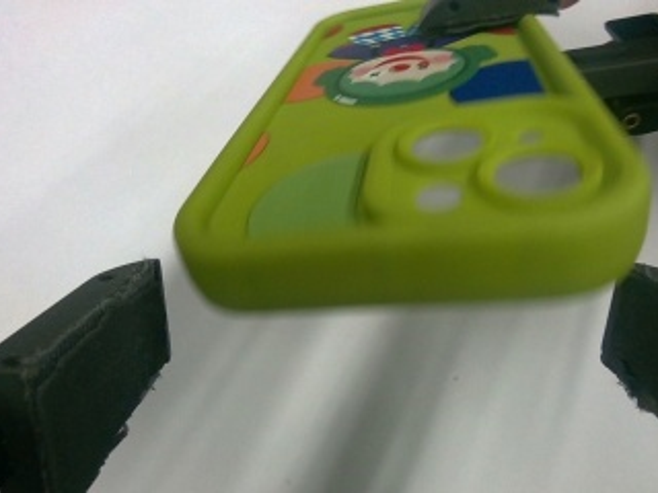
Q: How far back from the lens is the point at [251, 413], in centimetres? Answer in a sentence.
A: The depth of the point at [251, 413] is 16.6 cm.
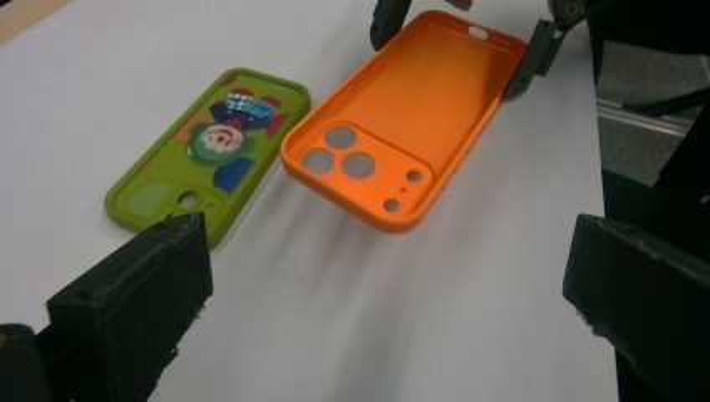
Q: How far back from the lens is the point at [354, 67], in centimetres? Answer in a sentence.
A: The depth of the point at [354, 67] is 31.8 cm.
